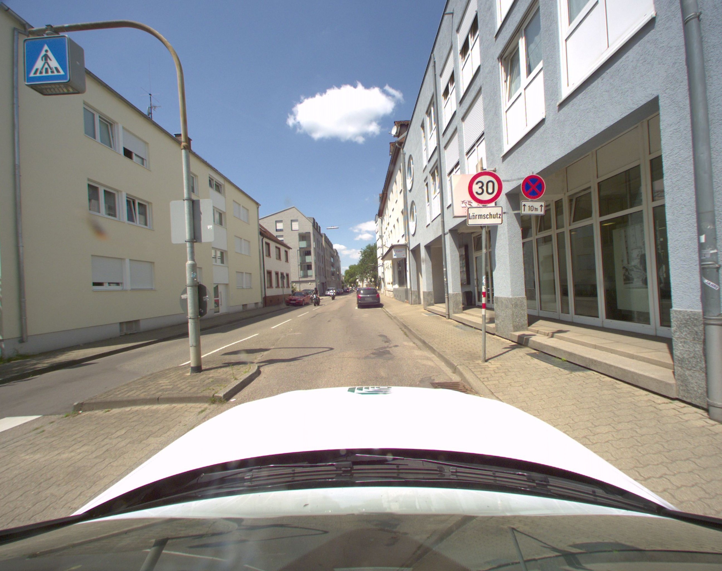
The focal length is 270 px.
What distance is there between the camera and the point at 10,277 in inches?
295

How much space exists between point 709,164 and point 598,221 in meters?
3.37

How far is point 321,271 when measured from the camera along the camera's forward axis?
61.4 m

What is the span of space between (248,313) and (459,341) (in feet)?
57.0

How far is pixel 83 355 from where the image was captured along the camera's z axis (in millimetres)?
7404

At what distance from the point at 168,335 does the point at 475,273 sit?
1269 centimetres

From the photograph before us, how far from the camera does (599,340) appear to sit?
461cm

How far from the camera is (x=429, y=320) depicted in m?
10.8

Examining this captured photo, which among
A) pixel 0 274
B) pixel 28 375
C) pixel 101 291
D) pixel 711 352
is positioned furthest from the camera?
pixel 101 291

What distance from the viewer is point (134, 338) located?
33.3 feet

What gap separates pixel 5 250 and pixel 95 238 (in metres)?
2.64

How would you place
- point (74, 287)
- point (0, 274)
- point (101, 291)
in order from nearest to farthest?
point (0, 274) → point (74, 287) → point (101, 291)

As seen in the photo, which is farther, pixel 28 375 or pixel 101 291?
pixel 101 291

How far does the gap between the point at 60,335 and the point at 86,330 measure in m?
0.78

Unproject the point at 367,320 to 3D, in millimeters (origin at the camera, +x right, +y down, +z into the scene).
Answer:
(65, 1688, 12694)

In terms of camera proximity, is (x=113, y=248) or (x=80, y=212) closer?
(x=80, y=212)

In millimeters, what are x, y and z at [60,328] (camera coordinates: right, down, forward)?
(-9778, 1388, 8637)

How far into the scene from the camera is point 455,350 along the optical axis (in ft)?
18.3

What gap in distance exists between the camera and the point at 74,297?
9088mm

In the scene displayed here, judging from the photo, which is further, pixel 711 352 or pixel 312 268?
pixel 312 268

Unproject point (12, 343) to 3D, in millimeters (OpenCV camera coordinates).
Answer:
(-9783, 1636, 7487)

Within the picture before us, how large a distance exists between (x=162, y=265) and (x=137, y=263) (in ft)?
4.16

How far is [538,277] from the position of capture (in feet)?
27.1
